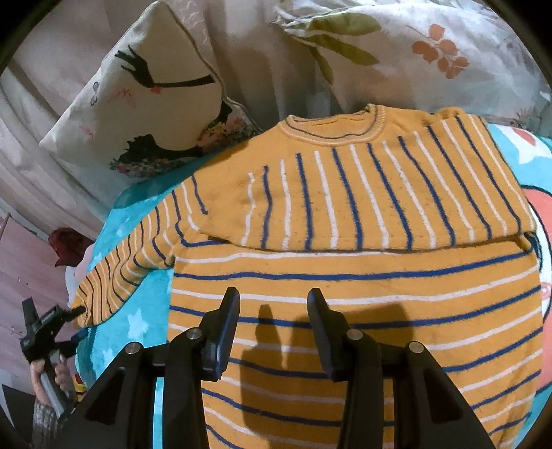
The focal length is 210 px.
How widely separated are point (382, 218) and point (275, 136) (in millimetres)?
187

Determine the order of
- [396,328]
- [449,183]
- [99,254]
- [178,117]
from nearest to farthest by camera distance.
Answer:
[396,328], [449,183], [178,117], [99,254]

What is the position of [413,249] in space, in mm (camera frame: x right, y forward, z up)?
(113, 145, -11)

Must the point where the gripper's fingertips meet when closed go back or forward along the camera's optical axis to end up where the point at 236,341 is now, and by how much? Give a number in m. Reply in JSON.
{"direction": "forward", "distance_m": 0.035}

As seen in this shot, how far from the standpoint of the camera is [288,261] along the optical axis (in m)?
0.18

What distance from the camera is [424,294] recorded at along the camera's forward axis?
12.8 centimetres

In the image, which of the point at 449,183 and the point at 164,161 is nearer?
the point at 449,183

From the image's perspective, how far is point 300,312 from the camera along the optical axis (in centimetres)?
16.0

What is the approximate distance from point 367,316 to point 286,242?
9.5 cm

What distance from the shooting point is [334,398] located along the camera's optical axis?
0.12 meters

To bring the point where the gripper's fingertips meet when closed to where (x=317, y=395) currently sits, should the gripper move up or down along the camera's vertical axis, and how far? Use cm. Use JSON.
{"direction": "down", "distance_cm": 8.2}

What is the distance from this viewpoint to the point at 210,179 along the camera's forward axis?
0.28 metres

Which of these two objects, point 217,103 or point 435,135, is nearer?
point 435,135

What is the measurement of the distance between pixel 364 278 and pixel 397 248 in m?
0.04

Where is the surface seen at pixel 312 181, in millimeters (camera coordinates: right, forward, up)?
(41, 214, 57)

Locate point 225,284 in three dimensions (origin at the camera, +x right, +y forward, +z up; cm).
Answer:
(-4.7, 19.9, -4.8)

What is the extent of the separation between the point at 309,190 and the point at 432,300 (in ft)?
0.51

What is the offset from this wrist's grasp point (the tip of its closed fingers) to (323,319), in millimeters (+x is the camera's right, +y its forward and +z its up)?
(21, -41, -1)

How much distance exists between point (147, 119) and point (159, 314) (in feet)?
0.83

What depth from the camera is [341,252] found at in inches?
6.76

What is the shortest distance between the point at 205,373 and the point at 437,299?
0.16 metres

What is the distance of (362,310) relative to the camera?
144 mm

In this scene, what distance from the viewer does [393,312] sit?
0.438ft

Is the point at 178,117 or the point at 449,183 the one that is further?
the point at 178,117

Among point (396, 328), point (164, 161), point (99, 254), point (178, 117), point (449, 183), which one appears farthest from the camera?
point (99, 254)

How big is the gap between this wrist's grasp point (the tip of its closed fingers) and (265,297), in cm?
4.9

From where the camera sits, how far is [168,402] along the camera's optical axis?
41mm
